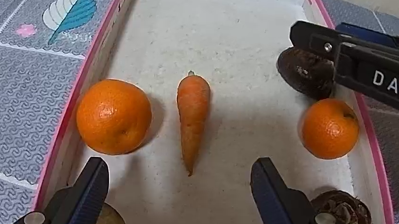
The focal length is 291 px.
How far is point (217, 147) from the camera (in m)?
0.173
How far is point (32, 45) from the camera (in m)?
0.212
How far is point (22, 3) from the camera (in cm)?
24.5
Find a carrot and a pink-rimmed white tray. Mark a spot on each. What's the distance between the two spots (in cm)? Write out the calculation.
Carrot: pixel (193, 114), depth ≈ 16.9 cm
Pink-rimmed white tray: pixel (110, 34), depth ≈ 20.9 cm
Gap across the image ≈ 8.1 cm
Depth gap = 20.9 - 16.9 = 4.0 cm
Total distance = sqrt(gap across the image^2 + depth gap^2) = sqrt(8.1^2 + 4.0^2) = 9.0 cm
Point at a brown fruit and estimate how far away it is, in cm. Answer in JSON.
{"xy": [341, 211], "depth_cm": 12.7}
